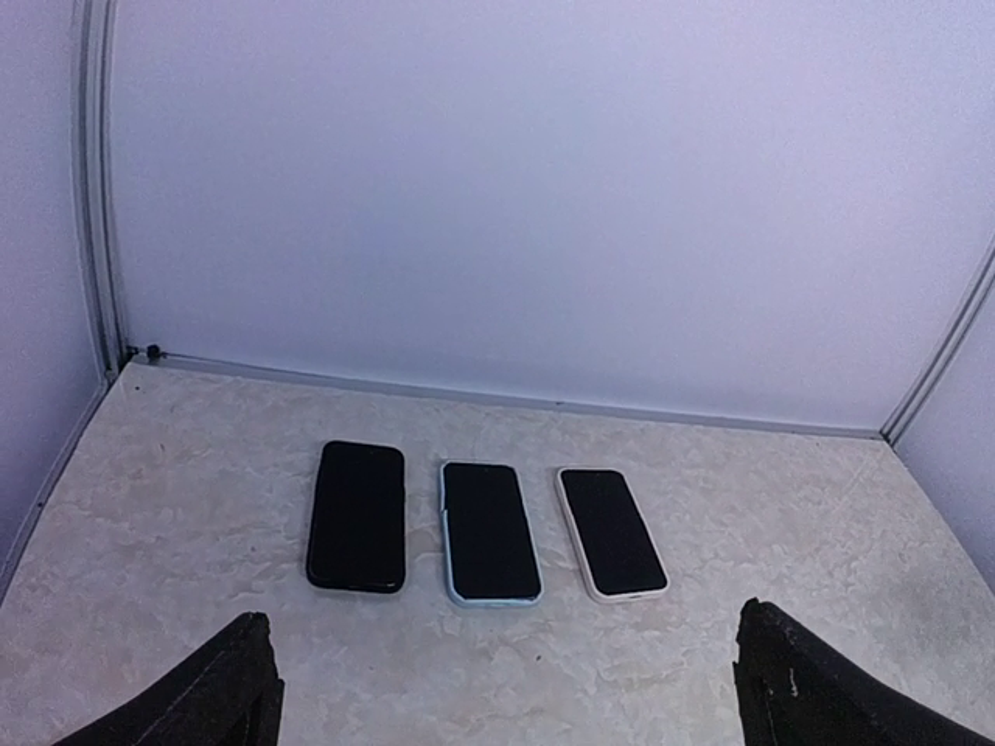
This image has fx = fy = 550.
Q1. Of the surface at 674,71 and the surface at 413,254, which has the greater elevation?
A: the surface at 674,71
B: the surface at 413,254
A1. A

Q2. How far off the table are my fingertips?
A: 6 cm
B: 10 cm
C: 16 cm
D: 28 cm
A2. D

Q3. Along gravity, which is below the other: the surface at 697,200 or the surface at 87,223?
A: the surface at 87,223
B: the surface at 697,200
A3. A

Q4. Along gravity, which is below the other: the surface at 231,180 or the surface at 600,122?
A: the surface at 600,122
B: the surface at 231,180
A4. B

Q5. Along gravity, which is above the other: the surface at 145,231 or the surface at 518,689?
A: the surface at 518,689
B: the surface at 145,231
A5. B

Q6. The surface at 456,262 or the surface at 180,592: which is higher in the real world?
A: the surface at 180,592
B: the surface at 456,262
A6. B

